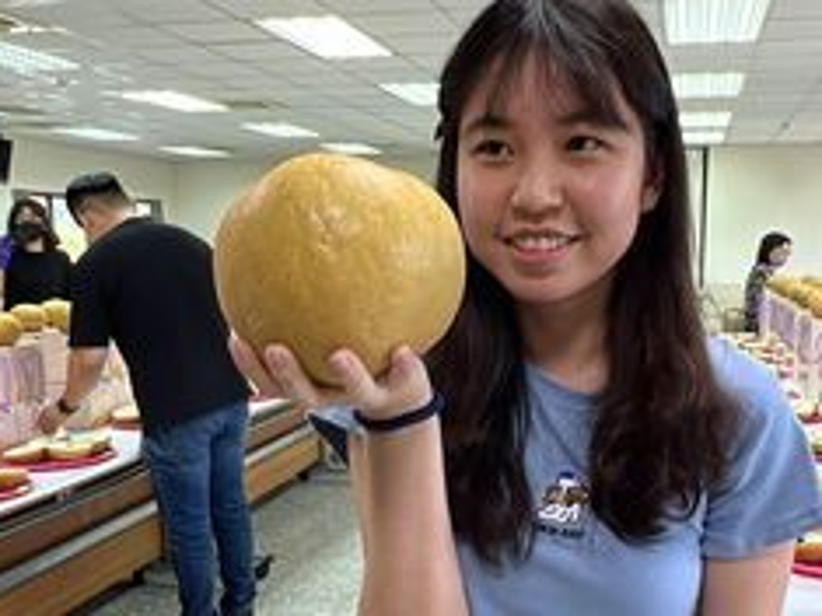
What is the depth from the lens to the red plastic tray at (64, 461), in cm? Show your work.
Opposite edges: (0, 463), (115, 456)
True size parallel to the image plane ≈ 40.0 cm
Size in pixels = √((115 − 0)² + (463 − 456)²) = 115 px
Focal length ≈ 960 px
Depth = focal length × true size / size in pixels = 960 × 40.0 / 115 = 333.9 cm
